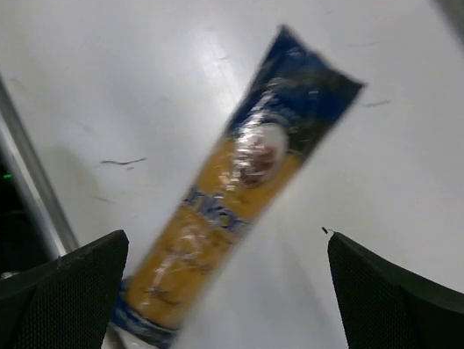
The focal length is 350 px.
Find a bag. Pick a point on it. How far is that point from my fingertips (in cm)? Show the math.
Where the fingertips would meet: pixel (226, 239), depth ≈ 14.9 cm
Bag: pixel (224, 198), depth ≈ 27.6 cm
Forward = object depth − fingertip depth = 27.6 − 14.9 = 12.7 cm
Right of the fingertips ≈ -0.7 cm
Down from the fingertips ≈ -1.7 cm
Distance = √(forward² + right² + down²) = √(12.7² + (-0.7)² + (-1.7)²) = 12.8 cm
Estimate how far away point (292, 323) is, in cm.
30.7
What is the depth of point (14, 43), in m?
0.312
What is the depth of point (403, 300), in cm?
8.1
